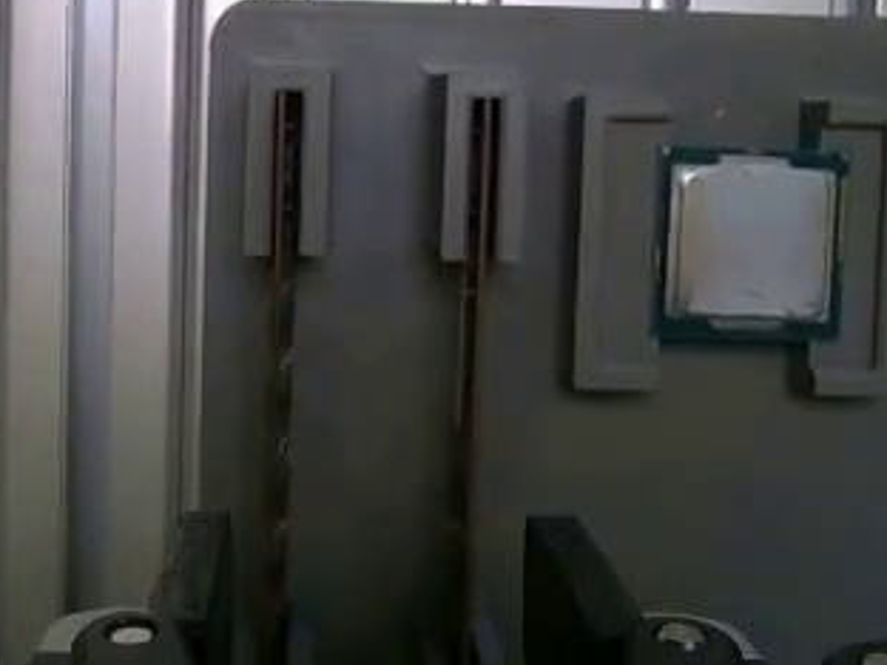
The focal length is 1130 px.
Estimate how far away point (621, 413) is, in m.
0.23
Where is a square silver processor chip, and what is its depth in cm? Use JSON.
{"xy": [749, 237], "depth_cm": 21.4}
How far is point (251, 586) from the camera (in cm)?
22.4
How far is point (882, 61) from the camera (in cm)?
22.4
